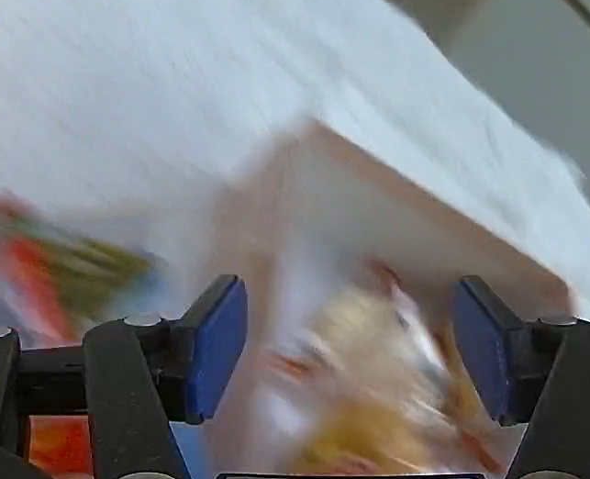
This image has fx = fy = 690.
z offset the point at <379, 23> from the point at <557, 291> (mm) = 167
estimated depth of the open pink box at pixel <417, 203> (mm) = 348
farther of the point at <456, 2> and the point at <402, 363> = point at <456, 2>
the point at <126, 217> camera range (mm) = 311
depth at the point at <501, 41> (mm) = 1238
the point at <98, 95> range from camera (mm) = 334
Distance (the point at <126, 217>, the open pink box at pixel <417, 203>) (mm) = 146
